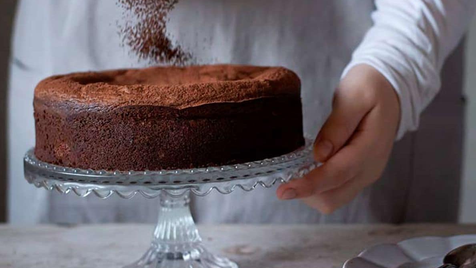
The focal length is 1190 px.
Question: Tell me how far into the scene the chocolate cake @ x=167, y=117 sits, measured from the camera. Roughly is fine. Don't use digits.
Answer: ninety-nine centimetres

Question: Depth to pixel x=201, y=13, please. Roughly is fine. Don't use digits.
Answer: one hundred thirty-one centimetres

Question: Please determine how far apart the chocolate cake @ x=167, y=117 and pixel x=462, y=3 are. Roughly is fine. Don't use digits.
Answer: forty centimetres

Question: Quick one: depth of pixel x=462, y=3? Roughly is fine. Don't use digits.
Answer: one hundred twenty-five centimetres

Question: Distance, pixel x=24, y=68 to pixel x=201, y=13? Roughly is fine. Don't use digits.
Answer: twenty-four centimetres

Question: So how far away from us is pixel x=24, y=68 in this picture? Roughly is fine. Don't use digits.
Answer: one hundred forty centimetres

